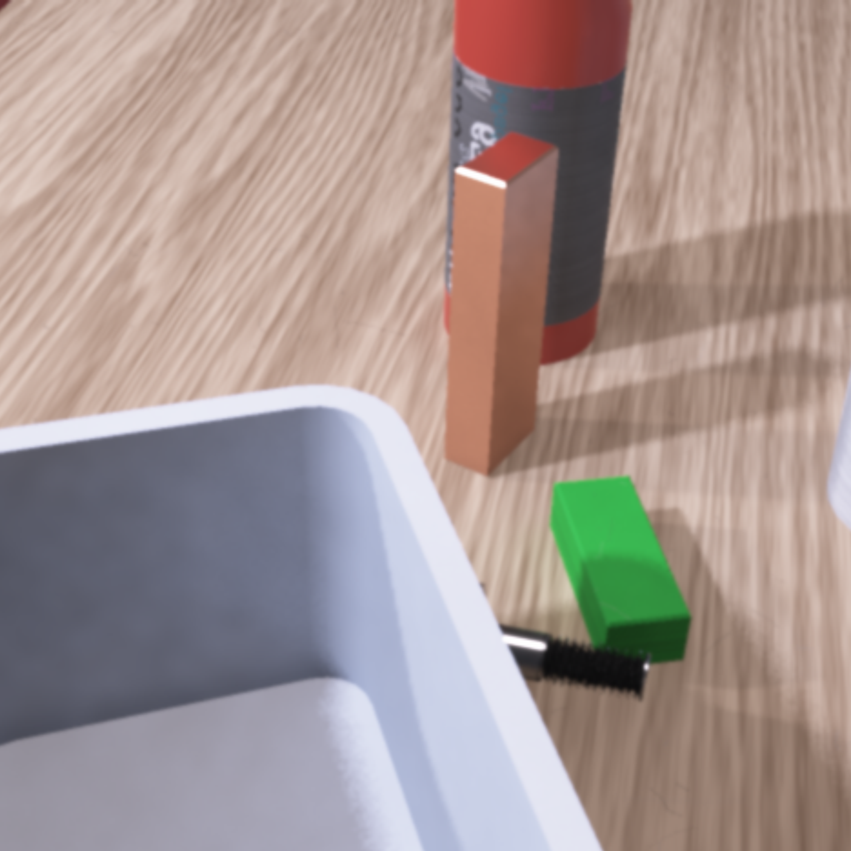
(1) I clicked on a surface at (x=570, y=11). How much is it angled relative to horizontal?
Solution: 69 deg
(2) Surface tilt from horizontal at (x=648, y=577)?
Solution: 0 deg
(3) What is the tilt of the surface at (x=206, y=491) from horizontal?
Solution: 90 deg
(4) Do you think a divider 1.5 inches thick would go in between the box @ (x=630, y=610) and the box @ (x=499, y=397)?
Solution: No
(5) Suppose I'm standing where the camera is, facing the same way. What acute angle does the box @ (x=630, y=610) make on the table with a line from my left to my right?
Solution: 80 deg
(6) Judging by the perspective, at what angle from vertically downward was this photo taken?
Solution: 53 deg
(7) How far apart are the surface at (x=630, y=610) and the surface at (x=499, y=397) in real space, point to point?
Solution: 3.1 inches
